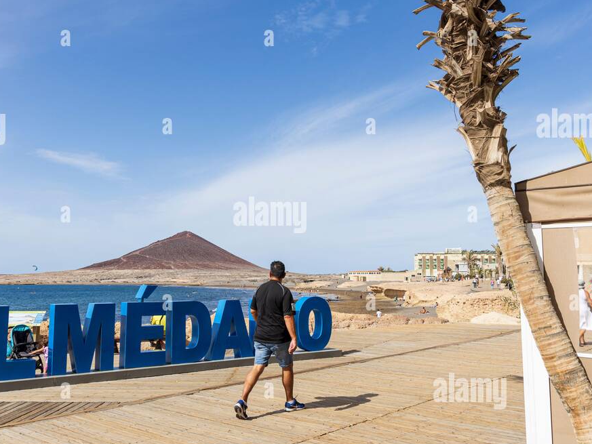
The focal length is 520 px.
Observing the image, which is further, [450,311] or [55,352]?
[450,311]

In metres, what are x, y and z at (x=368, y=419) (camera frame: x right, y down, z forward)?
(0.99, 2.72, 7.12)

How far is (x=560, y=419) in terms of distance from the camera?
5033mm

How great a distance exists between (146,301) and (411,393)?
5.57m

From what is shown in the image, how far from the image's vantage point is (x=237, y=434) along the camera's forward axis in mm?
6309

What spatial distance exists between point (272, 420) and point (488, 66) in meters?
5.06

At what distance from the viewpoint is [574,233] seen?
4989 mm

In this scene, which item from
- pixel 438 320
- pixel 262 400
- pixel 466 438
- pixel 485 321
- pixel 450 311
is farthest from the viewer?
pixel 450 311

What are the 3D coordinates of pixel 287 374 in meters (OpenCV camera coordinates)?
(-0.13, 2.18, 7.36)

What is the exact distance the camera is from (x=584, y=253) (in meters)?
4.93

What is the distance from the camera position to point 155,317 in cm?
1211

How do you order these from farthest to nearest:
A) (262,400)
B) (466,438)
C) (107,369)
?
1. (107,369)
2. (262,400)
3. (466,438)

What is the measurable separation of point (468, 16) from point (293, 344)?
4436 mm

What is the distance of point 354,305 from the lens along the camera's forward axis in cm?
7277

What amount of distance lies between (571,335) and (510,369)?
6978 millimetres

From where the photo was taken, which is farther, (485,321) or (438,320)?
(438,320)

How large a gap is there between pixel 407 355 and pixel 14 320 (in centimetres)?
928

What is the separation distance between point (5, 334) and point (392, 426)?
6.77 meters

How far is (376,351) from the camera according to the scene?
46.1 feet

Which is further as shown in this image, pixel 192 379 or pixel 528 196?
pixel 192 379

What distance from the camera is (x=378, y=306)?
222 feet

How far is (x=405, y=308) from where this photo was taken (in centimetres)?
6181

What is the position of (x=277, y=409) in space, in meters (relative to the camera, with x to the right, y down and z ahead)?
(-0.29, 2.80, 7.70)
